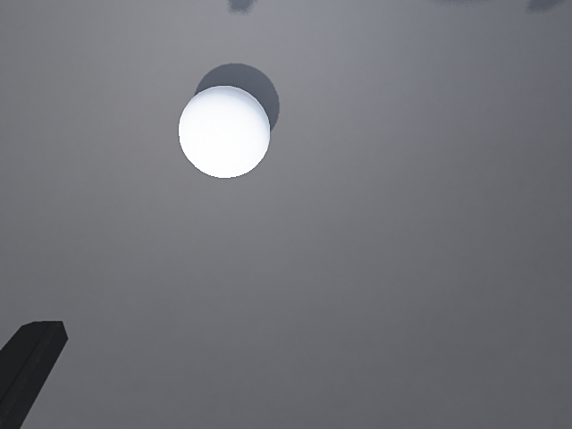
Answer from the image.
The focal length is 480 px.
From the camera's viewpoint, is the ball located at <224, 131> closer in than the point at <45, 133>? yes
At what distance from the camera does the point at <60, 218> appear (cm)? 26.1 cm
Report the depth value at the point at <197, 138>. [cm] 19.3 cm
Please tell me the depth of the point at <297, 67> as seen from the camera. [cm] 21.4 cm
Tell me how far into the scene the point at <427, 385> sits, measured from the camera. [cm] 33.0 cm
